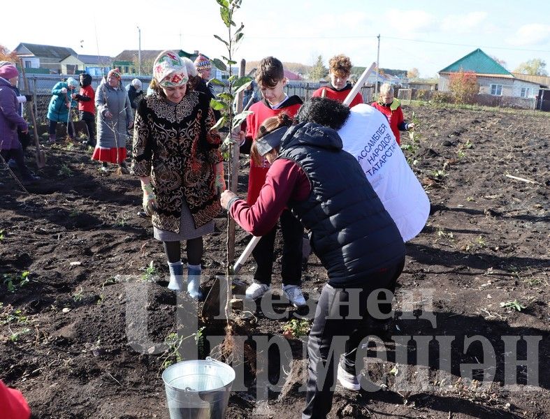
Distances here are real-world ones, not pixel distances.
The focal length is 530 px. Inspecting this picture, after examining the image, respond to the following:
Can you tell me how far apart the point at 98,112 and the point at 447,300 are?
628 cm

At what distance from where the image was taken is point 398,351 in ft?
11.7

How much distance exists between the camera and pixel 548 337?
3.74 metres

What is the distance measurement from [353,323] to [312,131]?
3.07 feet

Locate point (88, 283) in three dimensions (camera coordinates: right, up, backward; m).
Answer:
(-1.57, -0.62, -4.44)

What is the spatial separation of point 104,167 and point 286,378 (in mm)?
6771

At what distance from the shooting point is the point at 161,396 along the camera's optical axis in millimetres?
3047

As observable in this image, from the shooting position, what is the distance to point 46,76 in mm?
15695

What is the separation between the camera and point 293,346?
3623 millimetres

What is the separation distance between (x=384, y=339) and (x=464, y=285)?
1.40 metres

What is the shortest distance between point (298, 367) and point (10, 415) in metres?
2.17

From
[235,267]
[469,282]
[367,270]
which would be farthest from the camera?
[469,282]

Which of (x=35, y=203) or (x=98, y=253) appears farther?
(x=35, y=203)

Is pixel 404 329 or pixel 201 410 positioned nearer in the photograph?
pixel 201 410

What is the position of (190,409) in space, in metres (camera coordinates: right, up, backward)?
(-0.38, -0.91, -2.39)

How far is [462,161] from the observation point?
36.5 feet

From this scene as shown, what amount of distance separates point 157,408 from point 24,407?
1.51 metres

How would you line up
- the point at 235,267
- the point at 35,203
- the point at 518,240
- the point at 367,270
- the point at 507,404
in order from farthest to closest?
the point at 35,203 → the point at 518,240 → the point at 235,267 → the point at 507,404 → the point at 367,270

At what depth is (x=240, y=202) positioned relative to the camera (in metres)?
2.72

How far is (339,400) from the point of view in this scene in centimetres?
306

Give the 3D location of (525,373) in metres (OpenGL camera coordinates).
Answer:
(1.59, -1.04, -3.34)

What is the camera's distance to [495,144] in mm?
14047

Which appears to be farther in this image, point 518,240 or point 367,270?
point 518,240
